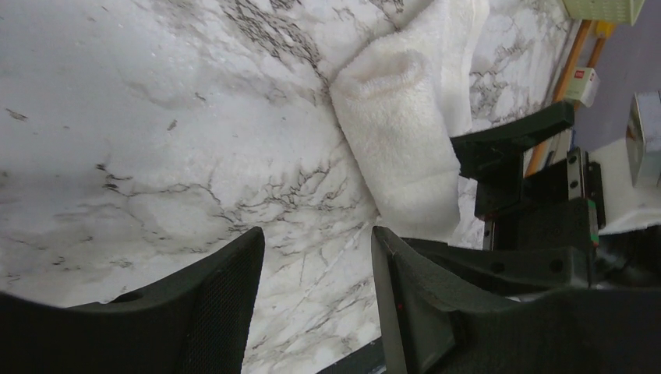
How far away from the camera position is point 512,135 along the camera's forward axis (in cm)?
25.4

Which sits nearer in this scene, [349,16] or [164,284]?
[164,284]

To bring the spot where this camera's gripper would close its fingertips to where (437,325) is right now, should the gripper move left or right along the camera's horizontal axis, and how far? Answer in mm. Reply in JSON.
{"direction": "right", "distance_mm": 26}

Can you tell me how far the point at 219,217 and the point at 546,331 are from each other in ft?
0.620

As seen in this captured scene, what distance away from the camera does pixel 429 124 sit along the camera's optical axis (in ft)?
0.727

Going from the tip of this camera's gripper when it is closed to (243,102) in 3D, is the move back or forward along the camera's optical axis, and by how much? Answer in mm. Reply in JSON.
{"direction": "forward", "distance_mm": 37}

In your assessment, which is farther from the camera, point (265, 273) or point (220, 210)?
point (265, 273)

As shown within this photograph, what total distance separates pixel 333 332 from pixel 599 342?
1.134 feet

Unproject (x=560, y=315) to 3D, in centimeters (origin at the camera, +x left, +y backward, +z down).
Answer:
(-2.3, -3.4, 1.3)

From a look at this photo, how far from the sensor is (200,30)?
0.516ft

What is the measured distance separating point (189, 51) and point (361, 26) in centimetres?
12.1

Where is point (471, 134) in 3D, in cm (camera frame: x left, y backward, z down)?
(-11.2, -27.3, -4.6)

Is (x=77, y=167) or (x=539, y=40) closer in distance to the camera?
(x=77, y=167)

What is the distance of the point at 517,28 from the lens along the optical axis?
16.23 inches

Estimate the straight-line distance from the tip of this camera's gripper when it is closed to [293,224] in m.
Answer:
0.103

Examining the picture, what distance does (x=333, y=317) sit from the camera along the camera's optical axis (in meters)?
0.338

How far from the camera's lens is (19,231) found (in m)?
0.135

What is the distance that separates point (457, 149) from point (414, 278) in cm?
21.6

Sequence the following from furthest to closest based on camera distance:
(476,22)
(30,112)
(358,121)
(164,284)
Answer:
1. (476,22)
2. (358,121)
3. (30,112)
4. (164,284)

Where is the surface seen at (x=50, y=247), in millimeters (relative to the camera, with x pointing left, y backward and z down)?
(123, -145, 24)

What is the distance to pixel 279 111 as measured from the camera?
205 mm

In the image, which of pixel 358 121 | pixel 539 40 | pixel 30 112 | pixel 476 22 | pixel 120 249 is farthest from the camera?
pixel 539 40

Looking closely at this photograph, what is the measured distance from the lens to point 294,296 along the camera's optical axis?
0.922 ft

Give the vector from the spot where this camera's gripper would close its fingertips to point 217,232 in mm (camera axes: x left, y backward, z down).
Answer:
(63, -55, 7)

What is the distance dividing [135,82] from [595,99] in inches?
33.07

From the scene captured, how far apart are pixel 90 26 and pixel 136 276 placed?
11.9 centimetres

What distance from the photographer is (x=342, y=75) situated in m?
0.220
